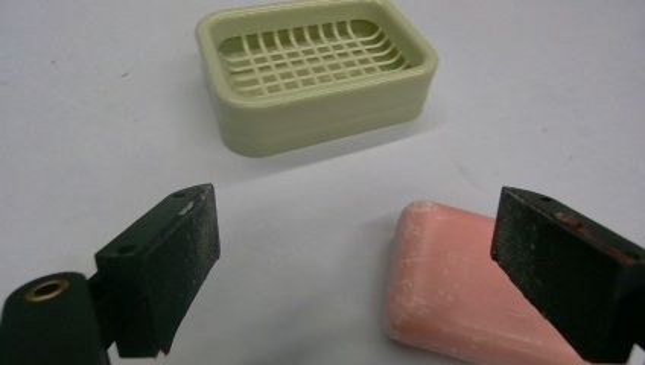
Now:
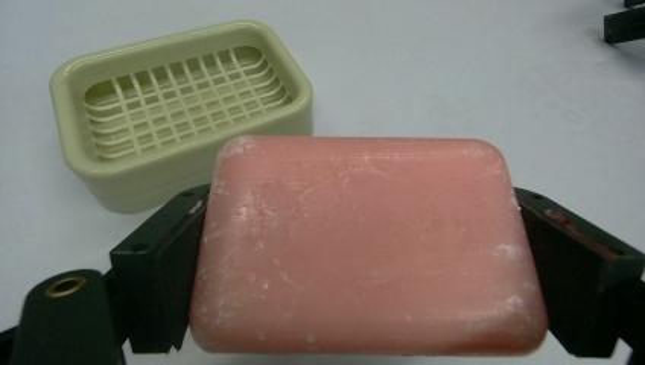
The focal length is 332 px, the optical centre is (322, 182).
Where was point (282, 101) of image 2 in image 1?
[400, 68]
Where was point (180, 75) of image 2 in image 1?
[300, 40]
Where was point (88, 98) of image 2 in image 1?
[221, 50]
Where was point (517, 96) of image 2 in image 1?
[628, 92]
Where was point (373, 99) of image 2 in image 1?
[479, 81]
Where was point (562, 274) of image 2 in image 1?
on the gripper
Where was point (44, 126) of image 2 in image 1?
[174, 76]
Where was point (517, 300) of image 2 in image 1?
out of view
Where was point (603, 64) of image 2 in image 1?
out of view
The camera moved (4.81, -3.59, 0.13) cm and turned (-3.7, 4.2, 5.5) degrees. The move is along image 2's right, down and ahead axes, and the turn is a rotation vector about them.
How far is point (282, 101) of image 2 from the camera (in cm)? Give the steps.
Same point in image 1: (400, 68)
Lens distortion: small
Without the rotation = (400, 68) rotated by (3.7, -4.2, -5.5) degrees = (364, 39)
Parallax in x = 364 - 282 = 82 px
Pixels from centre = 364 - 322 = 42 px
Depth = (focal length * move right - pixels from centre * move ahead) / parallax = (332 * 4.81 - 42 * 0.13) / 82 = (1596.92 - 5.46) / 82 = 1591.46 / 82 = 19.4 cm
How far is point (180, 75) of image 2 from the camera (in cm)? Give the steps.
Same point in image 1: (300, 40)
Lens distortion: small
Without the rotation = (300, 40) rotated by (3.7, -4.2, -5.5) degrees = (259, 17)
Parallax in x = 259 - 180 = 79 px
Pixels from centre = 259 - 322 = -63 px
Depth = (focal length * move right - pixels from centre * move ahead) / parallax = (332 * 4.81 - (-63) * 0.13) / 79 = (1596.92 - (-8.19)) / 79 = 1605.11 / 79 = 20.3 cm
